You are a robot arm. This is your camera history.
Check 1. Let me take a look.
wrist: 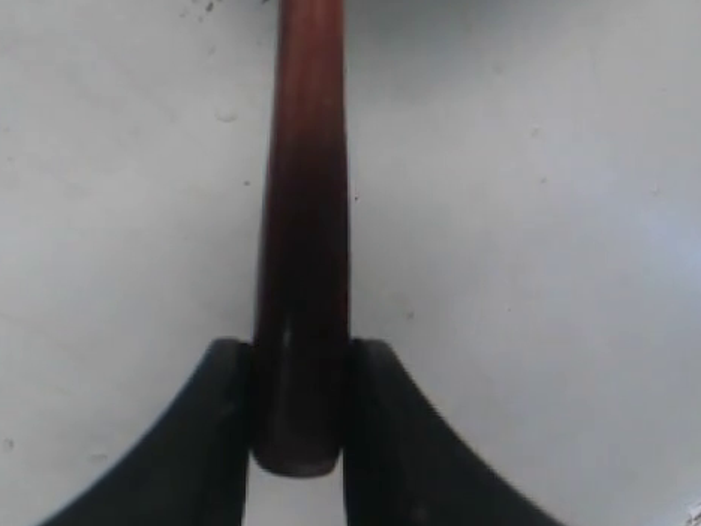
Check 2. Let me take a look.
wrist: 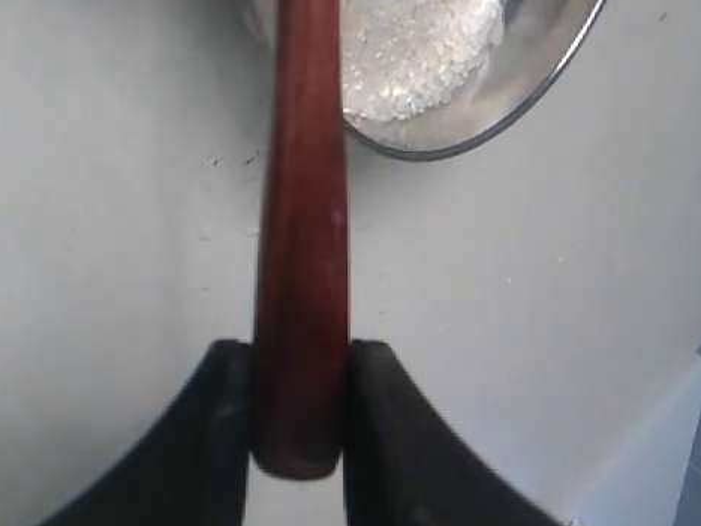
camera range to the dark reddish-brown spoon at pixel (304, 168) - 11 centimetres
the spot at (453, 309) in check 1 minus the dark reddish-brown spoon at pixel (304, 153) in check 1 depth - 18 centimetres
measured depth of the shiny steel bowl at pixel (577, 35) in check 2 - 24 centimetres
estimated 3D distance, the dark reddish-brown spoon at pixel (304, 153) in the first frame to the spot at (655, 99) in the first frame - 19 centimetres
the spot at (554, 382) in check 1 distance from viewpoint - 36 centimetres
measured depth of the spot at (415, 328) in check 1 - 28 centimetres
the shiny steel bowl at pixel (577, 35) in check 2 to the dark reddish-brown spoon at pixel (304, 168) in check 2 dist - 16 centimetres
